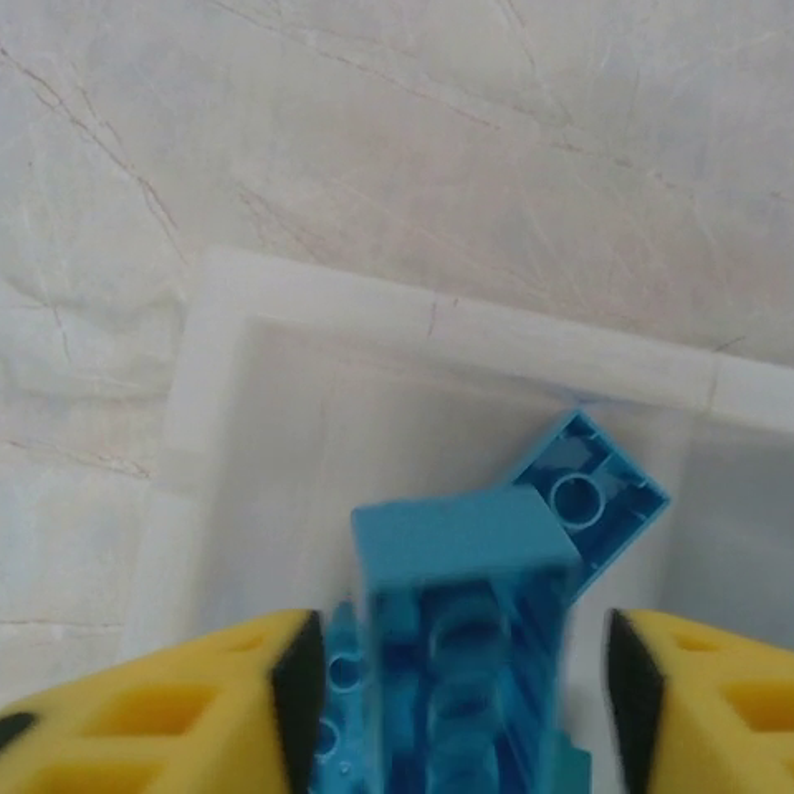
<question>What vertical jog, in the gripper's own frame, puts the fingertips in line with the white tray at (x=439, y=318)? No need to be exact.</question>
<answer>Approximately 4 cm up.</answer>
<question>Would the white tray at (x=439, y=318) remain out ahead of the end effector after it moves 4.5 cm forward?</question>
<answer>nope</answer>
